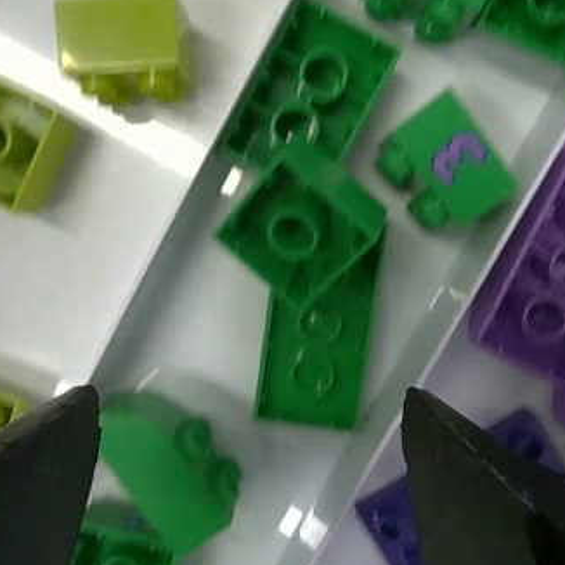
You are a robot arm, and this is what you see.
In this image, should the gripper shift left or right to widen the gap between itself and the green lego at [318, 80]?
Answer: left
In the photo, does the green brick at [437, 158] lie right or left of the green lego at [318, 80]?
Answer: right
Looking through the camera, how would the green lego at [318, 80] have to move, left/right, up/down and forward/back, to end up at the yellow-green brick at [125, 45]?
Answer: left: 5.1 centimeters, then up: 0.4 centimeters, then back: 1.3 centimeters
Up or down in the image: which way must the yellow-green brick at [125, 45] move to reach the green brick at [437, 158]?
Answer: down
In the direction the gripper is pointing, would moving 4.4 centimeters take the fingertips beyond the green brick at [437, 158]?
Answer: no
